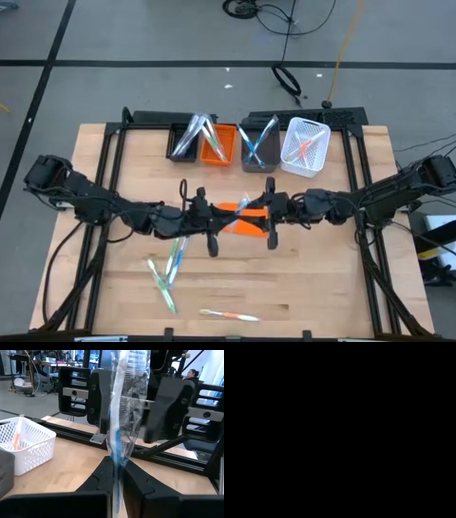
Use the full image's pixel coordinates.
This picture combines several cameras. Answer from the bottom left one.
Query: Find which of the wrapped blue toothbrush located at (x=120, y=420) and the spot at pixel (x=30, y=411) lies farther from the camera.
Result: spot at pixel (x=30, y=411)
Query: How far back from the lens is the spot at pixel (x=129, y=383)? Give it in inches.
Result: 3.6
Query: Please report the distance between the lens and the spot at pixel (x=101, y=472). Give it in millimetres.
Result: 79
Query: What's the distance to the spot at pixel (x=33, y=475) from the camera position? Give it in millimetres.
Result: 393
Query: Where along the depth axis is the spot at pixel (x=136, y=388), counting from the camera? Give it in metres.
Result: 0.094
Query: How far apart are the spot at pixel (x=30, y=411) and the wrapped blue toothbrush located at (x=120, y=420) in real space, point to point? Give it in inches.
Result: 127.0
